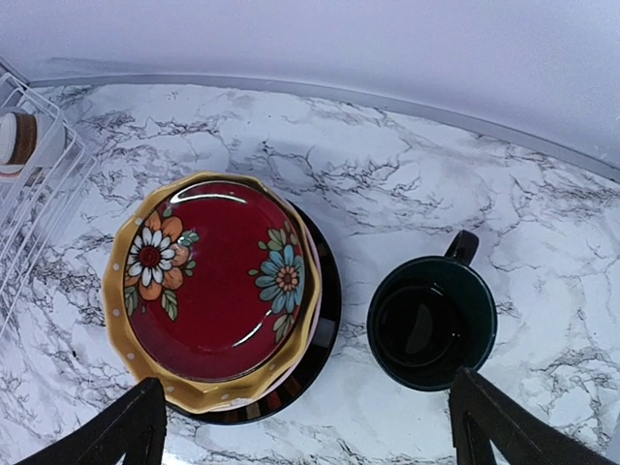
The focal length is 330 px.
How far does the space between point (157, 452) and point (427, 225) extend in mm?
285

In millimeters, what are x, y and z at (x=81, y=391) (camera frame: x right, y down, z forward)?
(-259, 190, 302)

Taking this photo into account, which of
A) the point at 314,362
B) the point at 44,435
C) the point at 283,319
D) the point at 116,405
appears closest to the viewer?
the point at 116,405

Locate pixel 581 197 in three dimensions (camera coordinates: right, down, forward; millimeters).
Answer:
(312, -36, 281)

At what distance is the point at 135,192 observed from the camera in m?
0.369

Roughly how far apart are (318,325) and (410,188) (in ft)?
0.521

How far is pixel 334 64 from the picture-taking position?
0.343m

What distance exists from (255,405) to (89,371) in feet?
0.702

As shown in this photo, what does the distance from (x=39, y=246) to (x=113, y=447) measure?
0.458m

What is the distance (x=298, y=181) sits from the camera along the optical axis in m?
0.337

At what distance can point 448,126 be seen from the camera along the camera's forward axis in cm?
33.1

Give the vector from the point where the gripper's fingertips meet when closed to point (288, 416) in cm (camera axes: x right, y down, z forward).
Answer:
(-1.5, 11.6, 17.4)

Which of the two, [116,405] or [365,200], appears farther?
[365,200]

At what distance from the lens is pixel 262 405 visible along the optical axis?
0.826 ft

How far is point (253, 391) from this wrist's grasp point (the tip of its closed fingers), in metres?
0.147

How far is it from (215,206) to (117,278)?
0.116 meters

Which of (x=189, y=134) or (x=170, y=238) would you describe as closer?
(x=170, y=238)

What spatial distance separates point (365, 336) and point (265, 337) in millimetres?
99

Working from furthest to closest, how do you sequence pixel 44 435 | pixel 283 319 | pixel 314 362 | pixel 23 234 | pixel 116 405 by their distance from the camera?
pixel 23 234
pixel 44 435
pixel 314 362
pixel 283 319
pixel 116 405

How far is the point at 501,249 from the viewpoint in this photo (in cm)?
28.3

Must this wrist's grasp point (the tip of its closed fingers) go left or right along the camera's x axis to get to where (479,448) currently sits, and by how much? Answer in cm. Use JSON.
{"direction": "right", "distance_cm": 5.0}

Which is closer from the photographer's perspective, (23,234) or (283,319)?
(283,319)

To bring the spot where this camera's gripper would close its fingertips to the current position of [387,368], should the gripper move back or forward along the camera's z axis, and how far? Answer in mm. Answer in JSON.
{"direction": "forward", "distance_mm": 103}

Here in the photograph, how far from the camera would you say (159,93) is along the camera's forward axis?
41.7 cm

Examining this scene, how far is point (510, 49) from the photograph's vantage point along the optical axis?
9.28 inches

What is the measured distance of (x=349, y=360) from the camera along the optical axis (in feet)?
0.907

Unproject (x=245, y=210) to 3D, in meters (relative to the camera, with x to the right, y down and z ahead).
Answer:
(-0.045, -0.015, 0.260)
